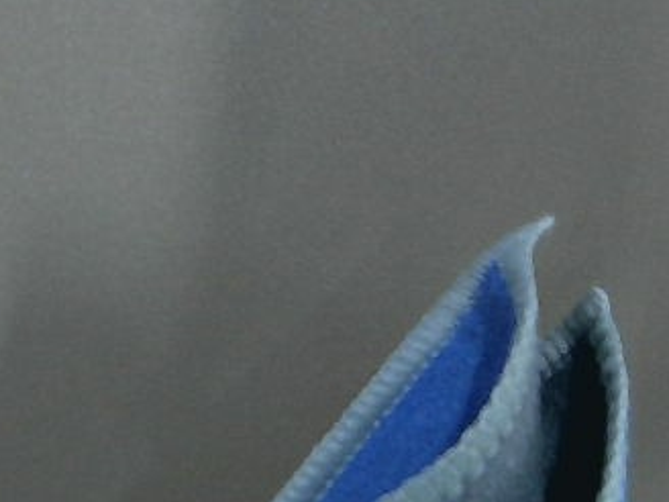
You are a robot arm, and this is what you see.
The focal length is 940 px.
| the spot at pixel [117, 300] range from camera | 17.8 centimeters |
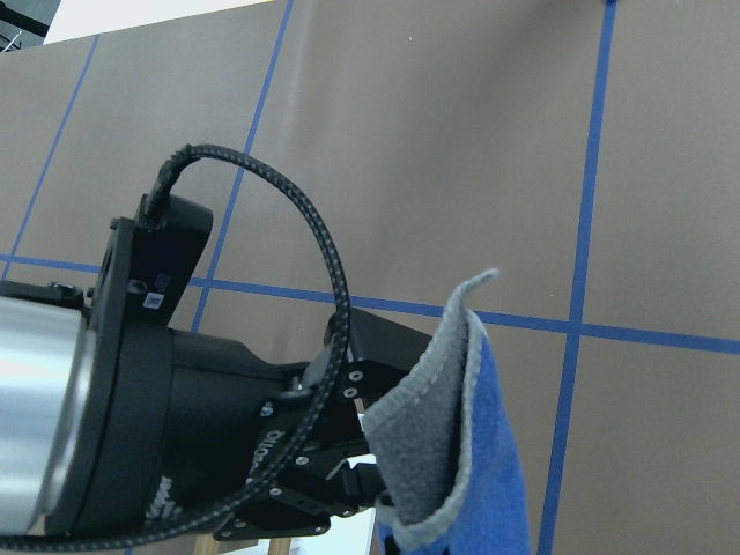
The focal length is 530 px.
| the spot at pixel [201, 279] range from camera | 62.8 centimeters |
